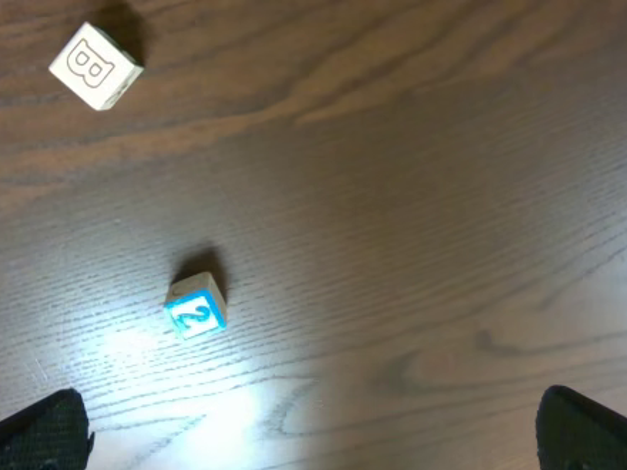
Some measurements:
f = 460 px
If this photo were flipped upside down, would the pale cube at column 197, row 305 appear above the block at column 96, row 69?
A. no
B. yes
B
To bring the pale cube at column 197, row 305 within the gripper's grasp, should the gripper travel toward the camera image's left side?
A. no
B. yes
B
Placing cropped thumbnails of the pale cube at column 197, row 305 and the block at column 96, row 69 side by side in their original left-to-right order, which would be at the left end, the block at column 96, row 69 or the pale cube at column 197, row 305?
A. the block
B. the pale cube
A
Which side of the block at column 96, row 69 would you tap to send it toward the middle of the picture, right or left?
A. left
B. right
A
